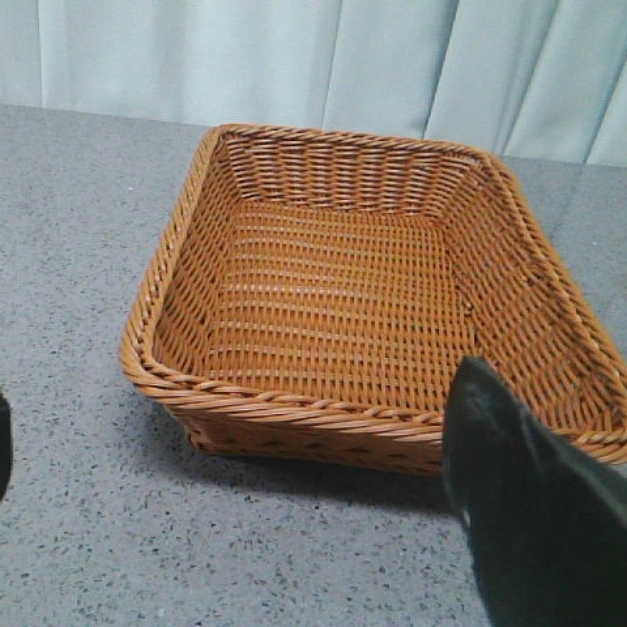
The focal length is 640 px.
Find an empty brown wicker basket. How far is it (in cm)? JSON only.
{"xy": [220, 393], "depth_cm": 27.1}
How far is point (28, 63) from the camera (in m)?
0.693
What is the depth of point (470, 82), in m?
0.677
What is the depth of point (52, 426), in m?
0.336
